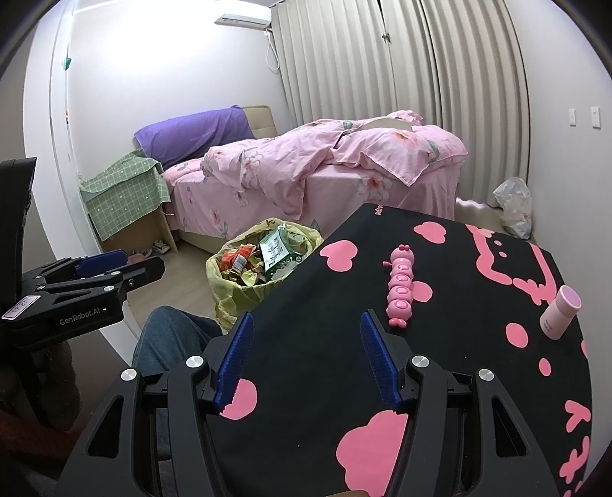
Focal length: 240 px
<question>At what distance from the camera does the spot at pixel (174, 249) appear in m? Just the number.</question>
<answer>1.707</answer>
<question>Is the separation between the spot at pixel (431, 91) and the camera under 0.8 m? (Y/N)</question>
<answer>N</answer>
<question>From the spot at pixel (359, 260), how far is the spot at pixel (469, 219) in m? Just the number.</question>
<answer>1.734</answer>
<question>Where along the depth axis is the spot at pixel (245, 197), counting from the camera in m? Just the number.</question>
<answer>0.962</answer>
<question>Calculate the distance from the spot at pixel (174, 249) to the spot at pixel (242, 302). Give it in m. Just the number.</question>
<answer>1.640</answer>
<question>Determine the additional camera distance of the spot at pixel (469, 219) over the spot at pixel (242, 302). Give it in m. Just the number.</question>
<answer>1.179</answer>
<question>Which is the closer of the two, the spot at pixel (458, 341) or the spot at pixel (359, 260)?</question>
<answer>spot at pixel (458, 341)</answer>
